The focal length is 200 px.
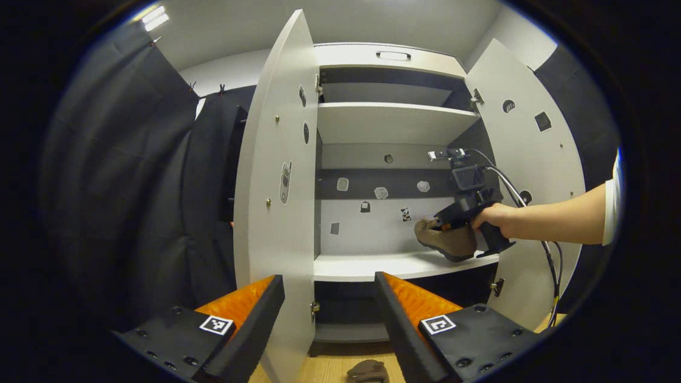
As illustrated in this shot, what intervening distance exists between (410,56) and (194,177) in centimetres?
115.6

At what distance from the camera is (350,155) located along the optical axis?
770 mm

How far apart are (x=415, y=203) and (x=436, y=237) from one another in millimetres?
351

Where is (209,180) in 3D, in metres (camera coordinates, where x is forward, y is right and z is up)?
(0.851, -0.682, 0.062)

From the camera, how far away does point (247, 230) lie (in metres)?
0.131

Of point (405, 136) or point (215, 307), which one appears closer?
point (215, 307)

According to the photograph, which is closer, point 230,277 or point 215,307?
point 215,307

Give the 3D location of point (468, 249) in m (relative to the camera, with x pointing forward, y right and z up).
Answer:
(0.335, 0.277, -0.140)

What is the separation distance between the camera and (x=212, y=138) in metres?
0.884

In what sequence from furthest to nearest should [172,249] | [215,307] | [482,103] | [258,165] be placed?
[172,249], [482,103], [258,165], [215,307]

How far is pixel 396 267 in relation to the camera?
0.441 m

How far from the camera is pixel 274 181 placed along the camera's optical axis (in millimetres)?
186

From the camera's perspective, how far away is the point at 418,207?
73.9cm

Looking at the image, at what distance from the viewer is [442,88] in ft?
1.920

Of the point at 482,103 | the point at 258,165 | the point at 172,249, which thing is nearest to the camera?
the point at 258,165

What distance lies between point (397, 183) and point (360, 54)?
579 mm

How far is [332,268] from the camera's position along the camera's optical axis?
47.2 centimetres

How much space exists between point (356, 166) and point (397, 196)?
0.211m

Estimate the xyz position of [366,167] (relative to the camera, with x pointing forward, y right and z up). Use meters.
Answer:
(0.766, 0.106, 0.110)

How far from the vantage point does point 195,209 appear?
787 millimetres

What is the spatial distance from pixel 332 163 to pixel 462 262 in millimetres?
608

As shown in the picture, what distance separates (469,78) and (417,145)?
1.315 ft

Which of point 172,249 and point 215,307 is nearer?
point 215,307
